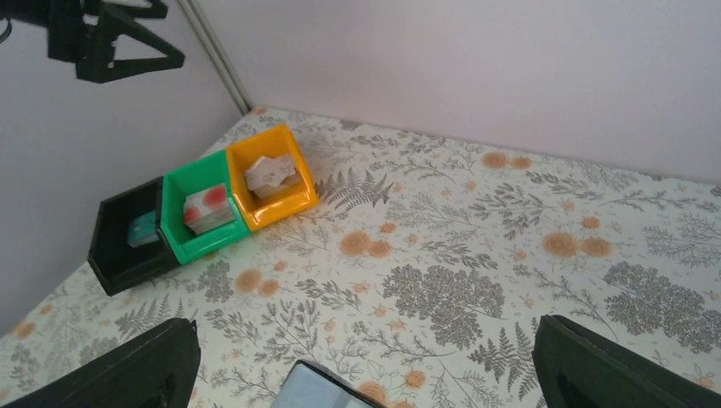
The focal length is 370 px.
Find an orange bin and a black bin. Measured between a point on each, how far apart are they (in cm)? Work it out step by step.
Orange bin: pixel (271, 144), depth ≈ 68.0 cm
Black bin: pixel (126, 265), depth ≈ 61.8 cm
Gap across the image ≈ 32.0 cm
Depth gap = 68.0 - 61.8 = 6.2 cm
Distance = √(gap across the image² + depth gap²) = √(32.0² + 6.2²) = 32.6 cm
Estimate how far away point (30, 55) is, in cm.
57.3
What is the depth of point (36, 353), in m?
0.565
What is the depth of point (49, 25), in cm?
29.2
